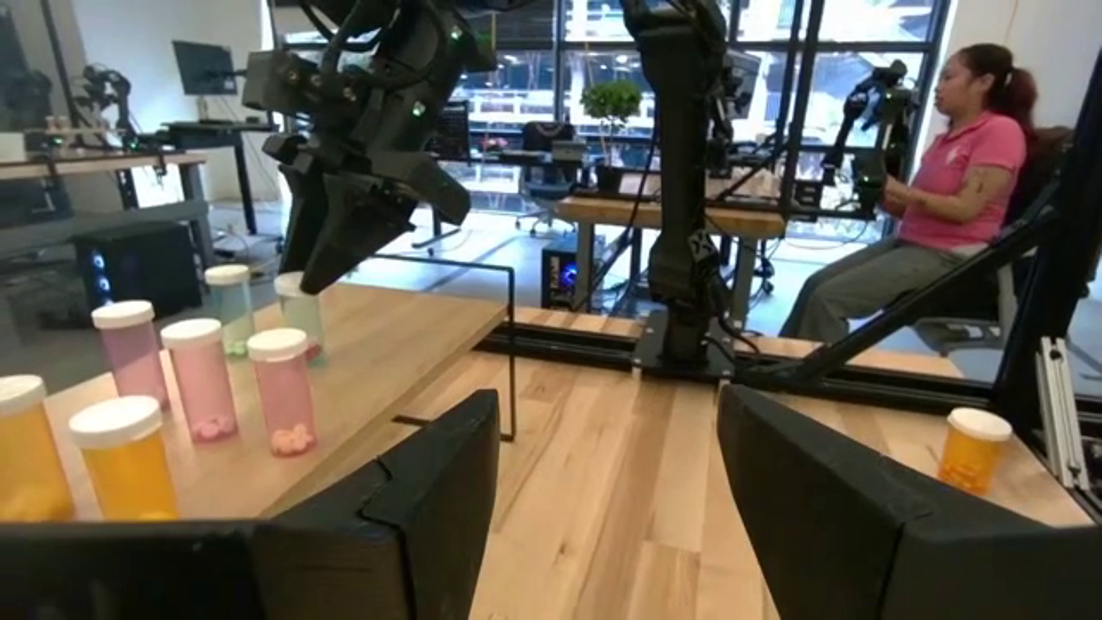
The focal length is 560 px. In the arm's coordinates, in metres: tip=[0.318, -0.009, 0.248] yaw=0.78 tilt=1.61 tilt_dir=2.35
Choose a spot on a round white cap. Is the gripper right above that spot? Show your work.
Round white cap: at (121, 316)
Where the gripper would land: below the picture
Gap right in the picture ≈ -0.245 m
Gap up in the picture ≈ 0.186 m
Picture right, in the arm's axes = (cos(yaw), sin(yaw)) = (cos(0.78), sin(0.78)) = (0.711, 0.703)
Picture up, in the arm's axes = (-sin(yaw), cos(yaw)) = (-0.703, 0.711)
Move = gap right * picture right + gap up * picture up = -0.245 * (0.711, 0.703) + 0.186 * (-0.703, 0.711) = (-0.305, -0.040) m
Goal = tip + move = (0.318, -0.009) + (-0.305, -0.040) = (0.013, -0.049) m
Length of the move = sqrt((-0.305)^2 + (-0.040)^2) = 0.308 m
Lined up (within 0.02 m)? 0.308 >= 0.02, so no
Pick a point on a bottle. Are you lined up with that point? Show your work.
Bottle: at (190, 336)
Where the gripper would land: below the picture
Gap right in the picture ≈ -0.193 m
Gap up in the picture ≈ 0.164 m
Picture right, in the arm's axes = (cos(yaw), sin(yaw)) = (cos(0.78), sin(0.78)) = (0.711, 0.703)
Picture up, in the arm's axes = (-sin(yaw), cos(yaw)) = (-0.703, 0.711)
Move = gap right * picture right + gap up * picture up = -0.193 * (0.711, 0.703) + 0.164 * (-0.703, 0.711) = (-0.253, -0.019) m
Goal = tip + move = (0.318, -0.009) + (-0.253, -0.019) = (0.065, -0.028) m
Length of the move = sqrt((-0.253)^2 + (-0.019)^2) = 0.254 m
Lined up (within 0.02 m)? 0.254 >= 0.02, so no
